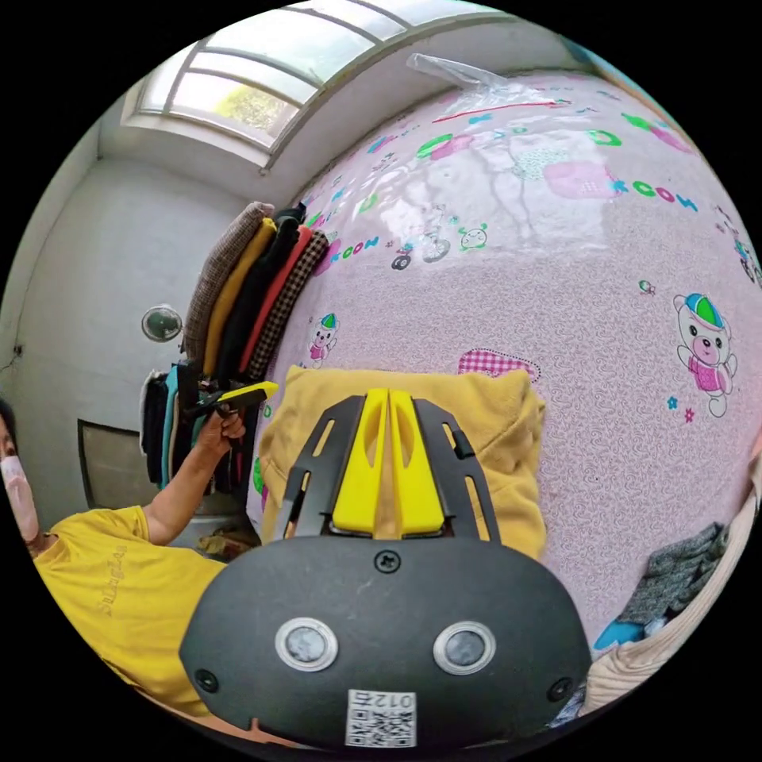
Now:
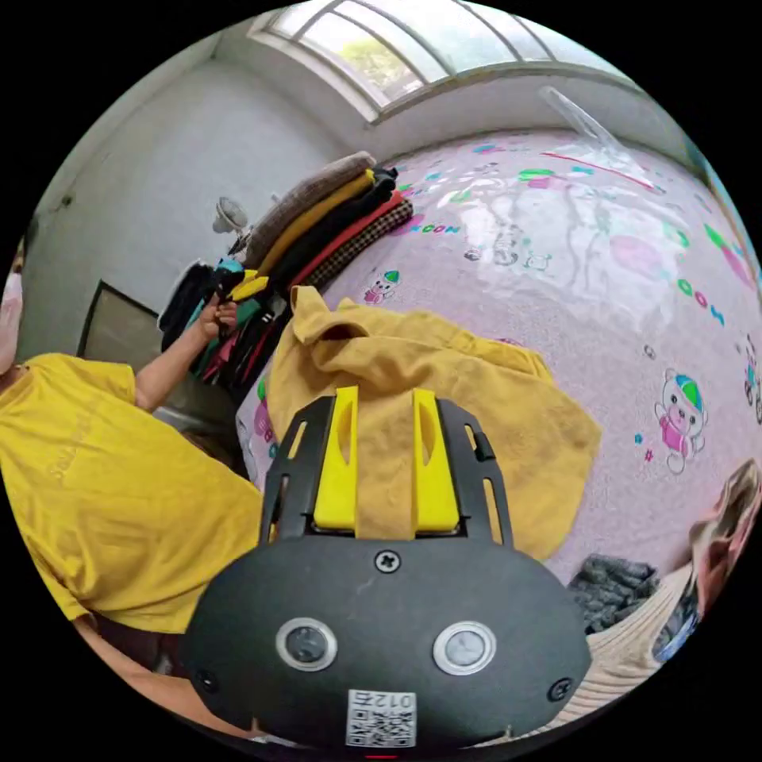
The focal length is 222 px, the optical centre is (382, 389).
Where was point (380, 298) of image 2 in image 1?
[325, 352]
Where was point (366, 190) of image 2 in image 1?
[270, 241]
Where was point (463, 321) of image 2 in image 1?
[417, 347]
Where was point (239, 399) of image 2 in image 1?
[243, 494]
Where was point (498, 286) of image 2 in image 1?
[440, 286]
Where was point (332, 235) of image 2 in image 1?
[258, 301]
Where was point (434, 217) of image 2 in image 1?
[350, 237]
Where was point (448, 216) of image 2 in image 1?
[364, 229]
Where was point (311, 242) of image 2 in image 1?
[241, 317]
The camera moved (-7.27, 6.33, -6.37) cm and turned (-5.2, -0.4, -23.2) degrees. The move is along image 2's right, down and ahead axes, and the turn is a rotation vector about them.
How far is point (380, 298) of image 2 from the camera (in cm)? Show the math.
In image 1: (325, 352)
Lens distortion: small
With the camera's turn undone = (325, 352) rotated by (5.2, 0.4, 23.2) degrees = (349, 312)
Shift in x = 349 − 380 = -31 px
Pixels from centre = 349 − 382 = -33 px
Depth = (focal length × move right − pixels from centre × move ahead) / shift = (222 × (-7.27) − (-33) × (-6.37)) / (-31) = (-1613.94 − 210.21) / (-31) = -1824.15 / (-31) = 58.8 cm
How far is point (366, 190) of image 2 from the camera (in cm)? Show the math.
In image 1: (270, 241)
Lens distortion: too large to triangulate
Estimated depth ≈ 57.4 cm
